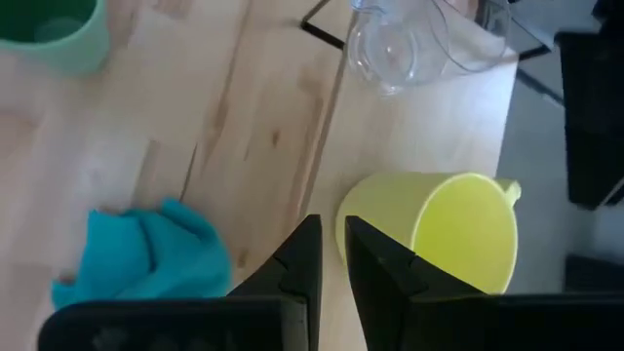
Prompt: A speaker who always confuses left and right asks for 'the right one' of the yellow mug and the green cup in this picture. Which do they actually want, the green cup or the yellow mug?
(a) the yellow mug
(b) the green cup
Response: b

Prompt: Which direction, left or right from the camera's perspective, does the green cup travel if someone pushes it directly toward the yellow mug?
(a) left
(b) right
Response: b

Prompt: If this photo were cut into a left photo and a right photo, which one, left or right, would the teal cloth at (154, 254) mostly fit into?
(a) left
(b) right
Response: a

